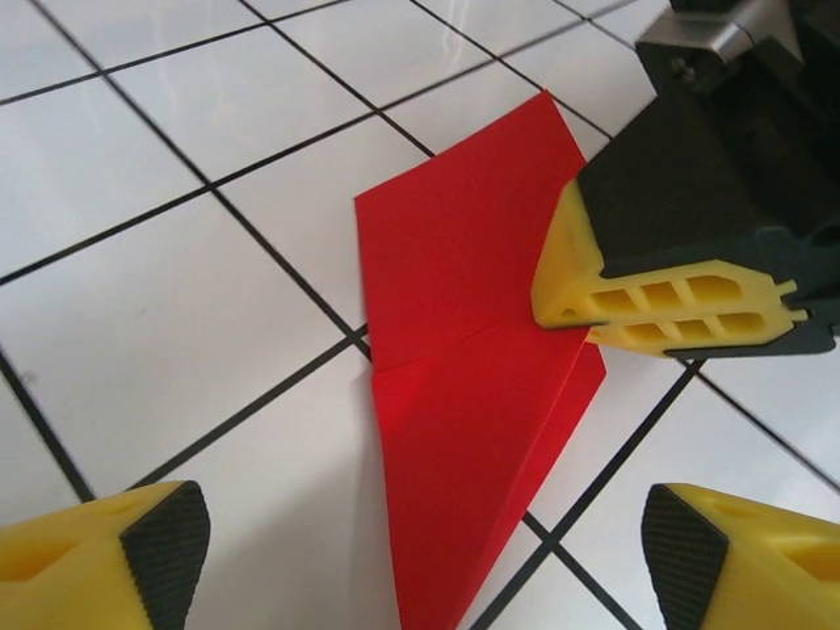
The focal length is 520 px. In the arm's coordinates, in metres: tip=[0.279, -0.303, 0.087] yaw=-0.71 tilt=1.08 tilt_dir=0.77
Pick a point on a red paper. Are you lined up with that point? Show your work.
Red paper: pixel (482, 394)
Going straight down, the gripper lands at: (381, 577)
Gap right in the image: about 0.026 m
Gap up in the image: about 0.049 m
Image right, in the arm's axes = (cos(yaw), sin(yaw)) = (cos(-0.71), sin(-0.71)) = (0.758, -0.652)
Image up, in the arm's axes = (-sin(yaw), cos(yaw)) = (0.652, 0.758)
Move = gap right * image right + gap up * image up = 0.026 * (0.758, -0.652) + 0.049 * (0.652, 0.758) = (0.052, 0.020) m
New position = tip + move = (0.279, -0.303) + (0.052, 0.020) = (0.331, -0.283) m
Distance to move = sqrt(0.052^2 + 0.020^2) = 0.056 m
Lined up (within 0.02 m)? 0.056 >= 0.02, so no
